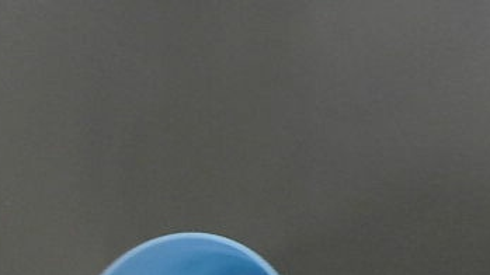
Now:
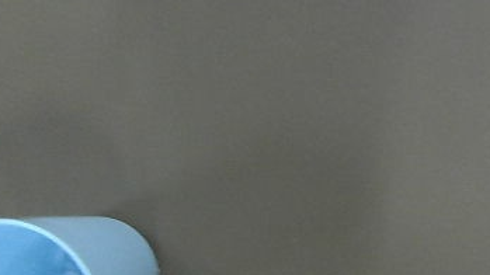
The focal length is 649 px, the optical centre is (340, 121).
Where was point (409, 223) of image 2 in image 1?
out of view
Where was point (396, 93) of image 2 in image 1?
out of view
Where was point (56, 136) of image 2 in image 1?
[196, 186]
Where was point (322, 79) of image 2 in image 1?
[476, 114]
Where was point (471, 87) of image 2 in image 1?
out of view
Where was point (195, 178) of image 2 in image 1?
[346, 224]
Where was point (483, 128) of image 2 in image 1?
out of view
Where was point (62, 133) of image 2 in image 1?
[202, 182]
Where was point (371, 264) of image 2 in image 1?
out of view
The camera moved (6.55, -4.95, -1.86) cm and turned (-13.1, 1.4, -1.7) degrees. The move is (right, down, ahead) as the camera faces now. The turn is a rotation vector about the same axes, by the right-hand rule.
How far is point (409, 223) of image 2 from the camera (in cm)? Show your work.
Same point in image 1: out of view, so can't triangulate
Estimated depth: about 30.6 cm
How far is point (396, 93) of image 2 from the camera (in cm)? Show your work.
Same point in image 1: out of view, so can't triangulate
Estimated depth: about 30.8 cm
